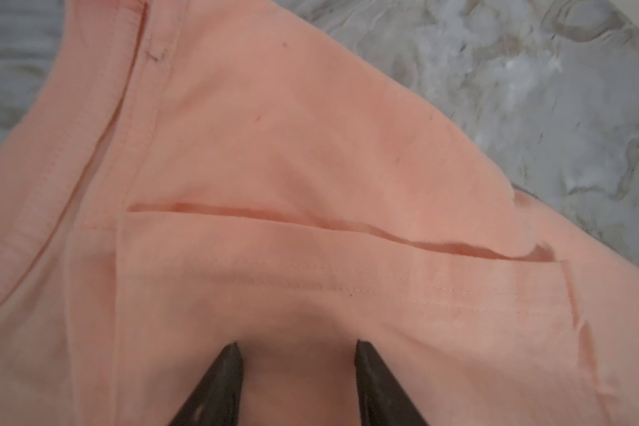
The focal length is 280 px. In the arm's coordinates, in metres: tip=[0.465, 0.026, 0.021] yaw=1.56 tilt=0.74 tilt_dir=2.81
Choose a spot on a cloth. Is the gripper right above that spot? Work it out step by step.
Cloth: pixel (224, 189)
Going straight down, the gripper lands at: (289, 357)
Error right in the picture: about -0.026 m
Error up in the picture: about 0.057 m
Picture right, in the arm's axes = (cos(yaw), sin(yaw)) = (cos(1.56), sin(1.56)) = (0.011, 1.000)
Picture up, in the arm's axes = (-sin(yaw), cos(yaw)) = (-1.000, 0.011)
Move = error right * picture right + error up * picture up = -0.026 * (0.011, 1.000) + 0.057 * (-1.000, 0.011) = (-0.057, -0.025) m
New position = tip + move = (0.465, 0.026) + (-0.057, -0.025) = (0.408, 0.001) m
Length of the move = sqrt((-0.057)^2 + (-0.025)^2) = 0.062 m
Lined up (within 0.02 m)? 0.062 >= 0.02, so no
